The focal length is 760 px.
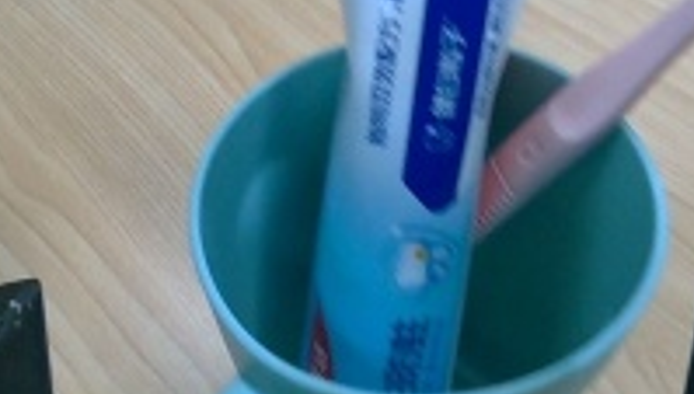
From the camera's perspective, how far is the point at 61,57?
0.33 metres

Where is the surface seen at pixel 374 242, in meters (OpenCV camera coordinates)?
(0.005, 0.009, 0.140)

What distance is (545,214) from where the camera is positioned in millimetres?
176

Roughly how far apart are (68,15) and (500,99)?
0.24 metres

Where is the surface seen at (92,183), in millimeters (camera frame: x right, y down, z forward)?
(-95, -5, 279)

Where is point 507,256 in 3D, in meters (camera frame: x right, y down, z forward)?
(0.040, 0.015, 0.195)

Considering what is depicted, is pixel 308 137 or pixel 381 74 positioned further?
pixel 308 137

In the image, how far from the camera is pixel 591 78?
14.5 cm

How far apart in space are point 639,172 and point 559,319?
1.87 inches

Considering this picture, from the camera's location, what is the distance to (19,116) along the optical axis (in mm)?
303

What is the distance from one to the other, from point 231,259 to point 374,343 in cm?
3.7

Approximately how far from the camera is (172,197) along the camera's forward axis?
0.27m

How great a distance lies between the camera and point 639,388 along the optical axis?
0.22 m

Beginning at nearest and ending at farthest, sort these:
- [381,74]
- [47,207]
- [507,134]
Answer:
[381,74] → [507,134] → [47,207]

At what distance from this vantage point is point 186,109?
0.30m

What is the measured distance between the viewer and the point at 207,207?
14.8 cm

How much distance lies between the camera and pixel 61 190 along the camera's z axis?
0.28 meters

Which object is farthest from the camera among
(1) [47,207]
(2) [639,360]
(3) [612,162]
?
(1) [47,207]

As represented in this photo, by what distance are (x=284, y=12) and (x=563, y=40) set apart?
11.7 cm

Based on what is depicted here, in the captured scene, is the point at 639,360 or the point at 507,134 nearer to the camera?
the point at 507,134

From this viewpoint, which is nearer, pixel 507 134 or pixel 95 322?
pixel 507 134

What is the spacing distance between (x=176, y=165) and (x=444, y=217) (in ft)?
0.55

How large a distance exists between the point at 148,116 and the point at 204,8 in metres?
0.07
